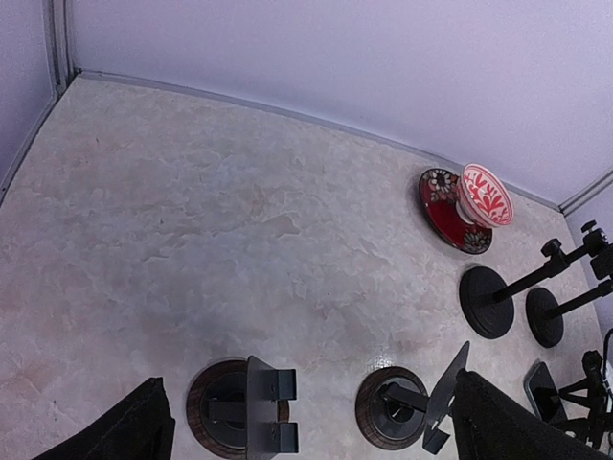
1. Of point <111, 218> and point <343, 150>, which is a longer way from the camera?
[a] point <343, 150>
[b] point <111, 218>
[a] point <343, 150>
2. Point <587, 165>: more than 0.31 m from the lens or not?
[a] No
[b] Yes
[b] Yes
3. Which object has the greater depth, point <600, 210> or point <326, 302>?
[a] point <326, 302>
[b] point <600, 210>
[b] point <600, 210>
